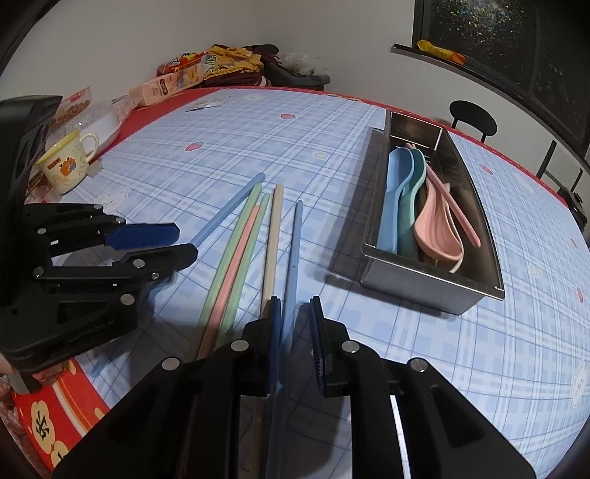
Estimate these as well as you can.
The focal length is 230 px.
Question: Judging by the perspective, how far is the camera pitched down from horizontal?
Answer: Around 50°

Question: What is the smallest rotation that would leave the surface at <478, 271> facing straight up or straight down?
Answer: Around 83°

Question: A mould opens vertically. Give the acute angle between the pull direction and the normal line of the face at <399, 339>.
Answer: Around 0°

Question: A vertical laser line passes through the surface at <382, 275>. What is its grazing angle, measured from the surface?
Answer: Around 3°

